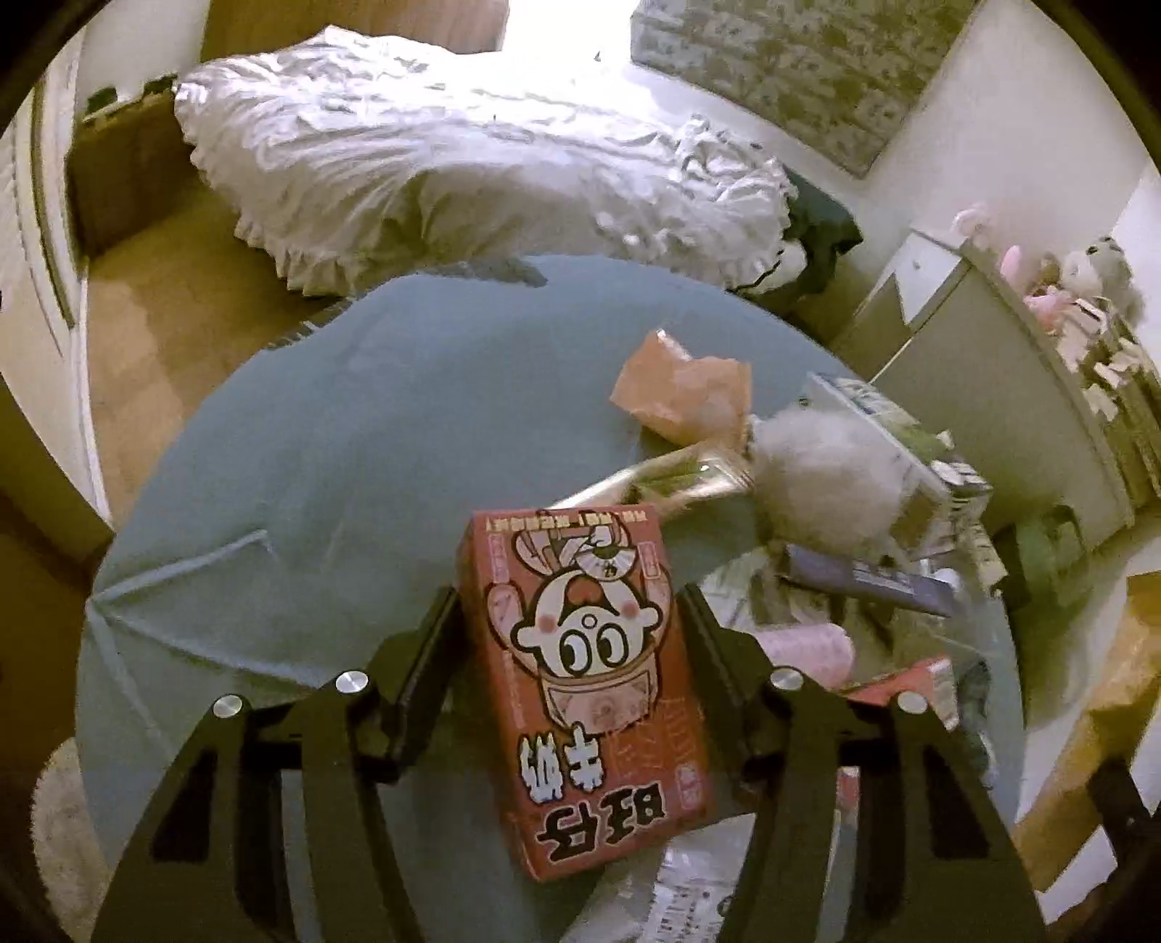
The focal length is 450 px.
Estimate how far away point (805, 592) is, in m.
0.160
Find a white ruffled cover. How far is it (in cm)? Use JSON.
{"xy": [465, 167], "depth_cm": 34.4}
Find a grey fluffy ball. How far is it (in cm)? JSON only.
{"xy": [828, 479], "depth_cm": 14.7}
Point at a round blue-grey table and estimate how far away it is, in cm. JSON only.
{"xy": [305, 465], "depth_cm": 12.6}
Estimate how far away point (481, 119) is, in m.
0.872
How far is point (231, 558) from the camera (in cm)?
10.1
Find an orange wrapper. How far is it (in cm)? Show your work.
Position in the image: (683, 396)
Edges: (622, 369), (751, 421)
Apparent size = √((751 − 622)² + (421 − 369)²) = 139 px
True size ≈ 5.9 cm
Distance = focal length × true size / apparent size = 450 × 5.9 / 139 = 19.1 cm
